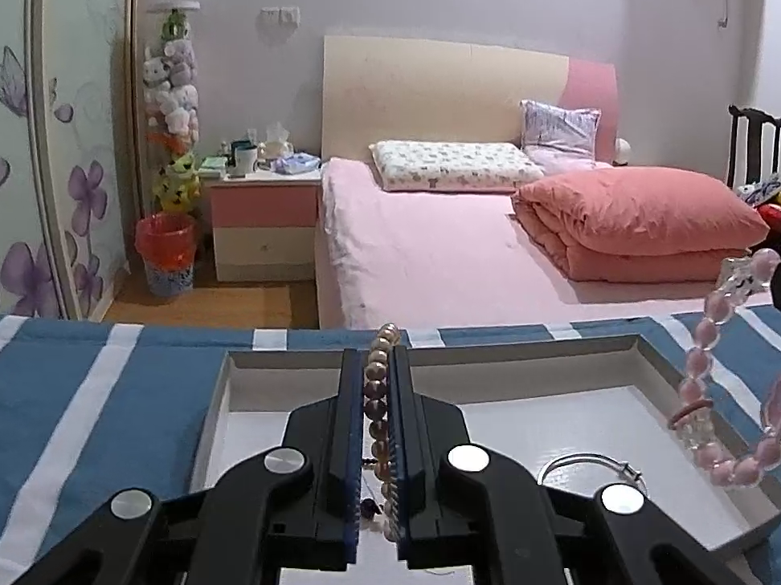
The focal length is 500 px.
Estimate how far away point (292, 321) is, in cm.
179.2
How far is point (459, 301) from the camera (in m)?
1.105
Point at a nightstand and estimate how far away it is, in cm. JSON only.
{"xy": [262, 215], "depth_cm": 193.8}
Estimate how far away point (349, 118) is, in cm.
212.4
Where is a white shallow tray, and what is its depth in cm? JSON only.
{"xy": [534, 404], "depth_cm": 32.9}
